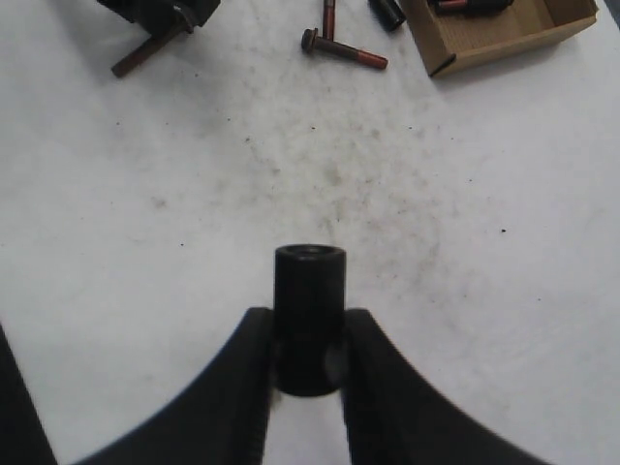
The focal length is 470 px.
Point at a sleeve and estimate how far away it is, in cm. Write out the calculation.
Location: (310, 280)
Opposite edges: (310, 244), (310, 396)
Size in the image = 396 - 244 = 152 px
Actual size ≈ 3.6 cm
Depth = focal length * actual size / size in the image = 470 * 3.6 / 152 = 11.1 cm
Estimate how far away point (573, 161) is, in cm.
43.3
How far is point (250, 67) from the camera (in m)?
0.380
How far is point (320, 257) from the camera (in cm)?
11.1
